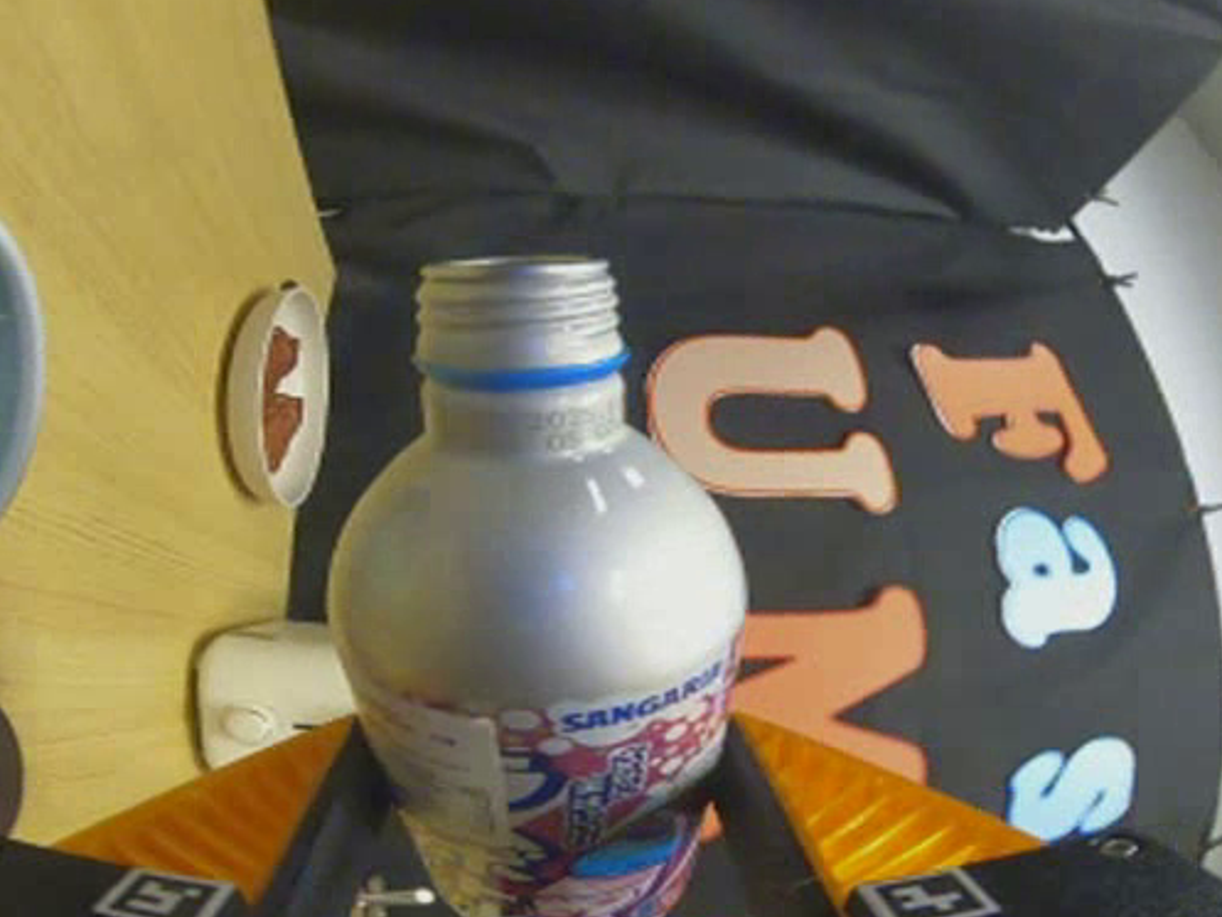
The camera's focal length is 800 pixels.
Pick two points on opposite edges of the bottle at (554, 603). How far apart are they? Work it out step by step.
Real span ~ 6.0 cm
Edges: (328, 603), (746, 603)
Apparent span = 746 - 328 = 418 px
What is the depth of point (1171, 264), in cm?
113.0
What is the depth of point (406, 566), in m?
0.105
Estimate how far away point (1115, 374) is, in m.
0.918
